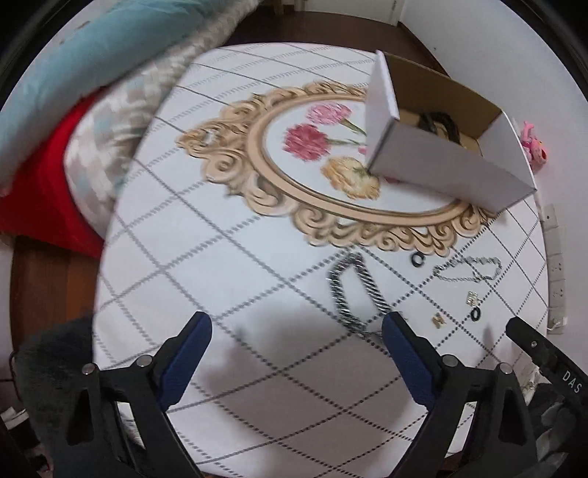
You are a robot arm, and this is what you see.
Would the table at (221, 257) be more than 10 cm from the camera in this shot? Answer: yep
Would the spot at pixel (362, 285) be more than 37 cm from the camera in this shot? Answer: nope
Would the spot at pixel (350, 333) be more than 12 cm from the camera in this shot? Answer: yep
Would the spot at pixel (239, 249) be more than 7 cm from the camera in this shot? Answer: yep
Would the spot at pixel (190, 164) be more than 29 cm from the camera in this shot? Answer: nope
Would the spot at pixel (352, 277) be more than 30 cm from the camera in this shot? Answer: nope
